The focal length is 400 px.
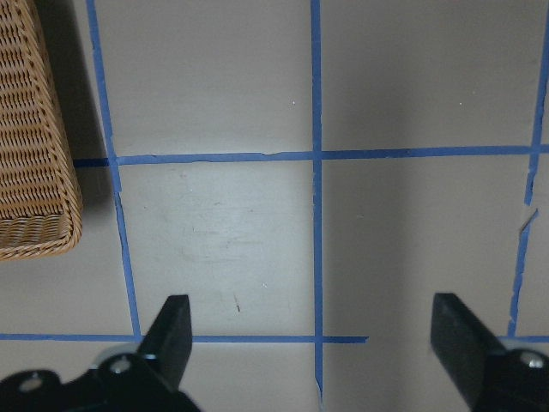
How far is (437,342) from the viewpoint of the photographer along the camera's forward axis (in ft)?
0.454

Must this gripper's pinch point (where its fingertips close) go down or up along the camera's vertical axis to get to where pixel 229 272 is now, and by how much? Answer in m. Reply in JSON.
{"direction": "down", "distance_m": 0.046}

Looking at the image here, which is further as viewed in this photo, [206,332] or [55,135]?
[206,332]

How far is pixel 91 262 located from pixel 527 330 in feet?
1.812

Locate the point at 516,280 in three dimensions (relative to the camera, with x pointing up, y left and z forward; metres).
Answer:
(-0.091, -0.282, 0.479)

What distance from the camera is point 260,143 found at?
0.455 m

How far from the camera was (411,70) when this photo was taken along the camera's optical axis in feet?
1.397

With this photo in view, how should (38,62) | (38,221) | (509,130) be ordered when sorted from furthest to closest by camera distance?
1. (38,221)
2. (509,130)
3. (38,62)

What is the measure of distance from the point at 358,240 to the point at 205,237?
0.185 meters

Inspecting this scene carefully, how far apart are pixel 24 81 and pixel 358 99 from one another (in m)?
0.357

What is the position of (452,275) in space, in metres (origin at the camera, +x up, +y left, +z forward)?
(-0.085, -0.206, 0.482)

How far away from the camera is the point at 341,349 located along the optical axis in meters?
0.519

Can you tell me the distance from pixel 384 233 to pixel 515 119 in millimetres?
186

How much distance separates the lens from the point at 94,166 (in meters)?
0.474

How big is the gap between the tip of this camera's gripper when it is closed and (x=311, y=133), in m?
0.314

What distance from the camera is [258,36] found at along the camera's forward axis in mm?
426

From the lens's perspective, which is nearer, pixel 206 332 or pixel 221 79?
pixel 221 79

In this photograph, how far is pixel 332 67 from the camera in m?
0.430

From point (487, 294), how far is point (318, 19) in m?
0.375

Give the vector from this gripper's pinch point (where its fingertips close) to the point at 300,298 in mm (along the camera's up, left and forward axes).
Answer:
(-79, -12, 344)

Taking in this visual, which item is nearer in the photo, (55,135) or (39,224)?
(55,135)

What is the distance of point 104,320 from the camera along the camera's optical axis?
1.737 ft

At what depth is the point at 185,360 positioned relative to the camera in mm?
136

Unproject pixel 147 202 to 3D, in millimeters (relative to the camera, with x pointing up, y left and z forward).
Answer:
(3, 160, 482)

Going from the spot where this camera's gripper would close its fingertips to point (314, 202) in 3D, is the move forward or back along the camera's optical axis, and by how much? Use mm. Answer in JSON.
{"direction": "forward", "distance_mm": 311}

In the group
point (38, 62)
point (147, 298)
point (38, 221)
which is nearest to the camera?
point (38, 62)

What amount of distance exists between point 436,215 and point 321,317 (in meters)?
0.188
